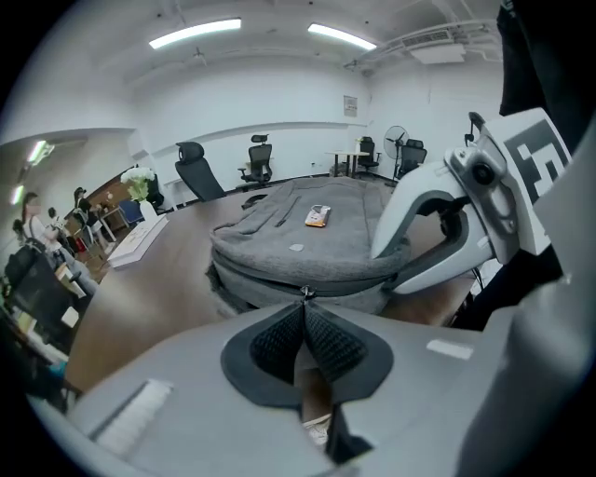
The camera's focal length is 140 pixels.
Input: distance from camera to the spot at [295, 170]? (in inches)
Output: 134.0 in.
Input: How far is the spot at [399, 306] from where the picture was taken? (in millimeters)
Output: 173 mm.
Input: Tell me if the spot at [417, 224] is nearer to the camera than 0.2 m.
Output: No.
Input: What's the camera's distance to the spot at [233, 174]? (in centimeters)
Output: 290.9 cm.
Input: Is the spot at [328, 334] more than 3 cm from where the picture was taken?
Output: Yes.
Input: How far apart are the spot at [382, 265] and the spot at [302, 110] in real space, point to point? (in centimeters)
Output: 378.2 cm.
